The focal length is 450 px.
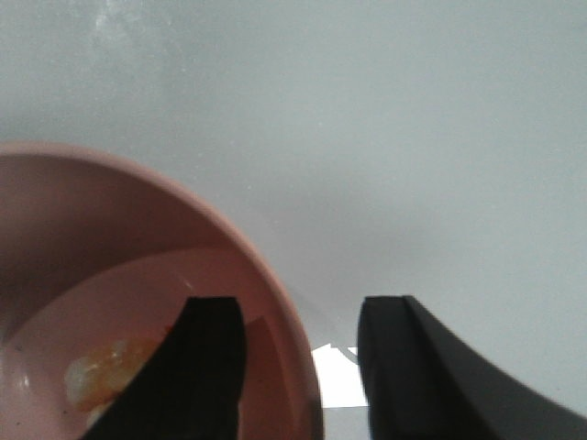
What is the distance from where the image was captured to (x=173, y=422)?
0.074 m

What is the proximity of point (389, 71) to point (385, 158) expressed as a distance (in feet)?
0.108

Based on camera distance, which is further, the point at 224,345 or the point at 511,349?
the point at 511,349

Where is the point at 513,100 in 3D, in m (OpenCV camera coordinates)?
(0.085, -0.042, 0.174)

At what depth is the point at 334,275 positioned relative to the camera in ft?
0.556

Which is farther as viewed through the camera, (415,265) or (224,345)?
(415,265)

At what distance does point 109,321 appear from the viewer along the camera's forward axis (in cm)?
15.2

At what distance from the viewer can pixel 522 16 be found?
0.174 metres

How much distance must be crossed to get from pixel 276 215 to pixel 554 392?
12.6 centimetres

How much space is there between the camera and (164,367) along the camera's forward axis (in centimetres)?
9.0

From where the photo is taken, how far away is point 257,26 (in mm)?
168

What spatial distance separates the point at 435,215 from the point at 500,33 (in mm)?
74

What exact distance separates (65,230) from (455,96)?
14.4 cm

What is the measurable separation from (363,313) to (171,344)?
0.140 feet

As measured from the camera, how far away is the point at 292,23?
16.9cm

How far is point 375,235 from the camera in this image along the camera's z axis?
17.0 cm

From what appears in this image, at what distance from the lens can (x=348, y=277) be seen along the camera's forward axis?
6.68 inches

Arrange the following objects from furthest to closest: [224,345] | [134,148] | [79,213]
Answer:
[134,148] → [79,213] → [224,345]

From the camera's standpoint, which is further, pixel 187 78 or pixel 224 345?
pixel 187 78

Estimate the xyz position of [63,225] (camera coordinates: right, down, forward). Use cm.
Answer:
(-6.8, 0.5, 13.6)

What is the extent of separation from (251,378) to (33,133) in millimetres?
115

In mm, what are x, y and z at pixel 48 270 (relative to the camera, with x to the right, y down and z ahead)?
(-78, 20, 146)

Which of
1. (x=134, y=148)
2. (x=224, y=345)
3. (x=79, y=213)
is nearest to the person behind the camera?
(x=224, y=345)
